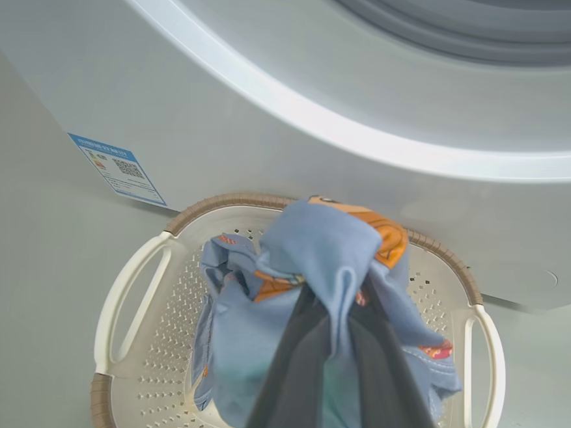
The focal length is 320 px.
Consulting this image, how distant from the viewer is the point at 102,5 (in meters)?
0.177

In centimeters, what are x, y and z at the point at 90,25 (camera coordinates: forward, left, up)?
(19.2, 10.8, 10.5)

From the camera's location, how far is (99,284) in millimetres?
399

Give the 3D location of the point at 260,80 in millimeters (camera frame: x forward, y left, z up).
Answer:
(199, 14, 81)

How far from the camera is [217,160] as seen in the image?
0.279 m

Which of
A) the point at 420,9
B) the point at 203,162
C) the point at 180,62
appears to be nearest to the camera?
the point at 420,9

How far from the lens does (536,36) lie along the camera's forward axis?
0.132 meters

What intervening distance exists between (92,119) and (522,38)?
0.307 metres

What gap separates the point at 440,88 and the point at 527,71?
4.4 cm

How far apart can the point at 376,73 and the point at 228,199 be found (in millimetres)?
169

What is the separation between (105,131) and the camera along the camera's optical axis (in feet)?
0.967

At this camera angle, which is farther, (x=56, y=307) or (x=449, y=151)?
(x=56, y=307)

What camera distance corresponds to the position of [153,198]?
15.28 inches

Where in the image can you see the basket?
[127,298]

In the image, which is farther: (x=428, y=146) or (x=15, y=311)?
(x=15, y=311)

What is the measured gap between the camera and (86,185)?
17.26 inches

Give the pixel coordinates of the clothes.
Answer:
[313,251]

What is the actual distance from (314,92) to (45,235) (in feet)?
1.269

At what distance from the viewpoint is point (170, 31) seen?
18.0cm
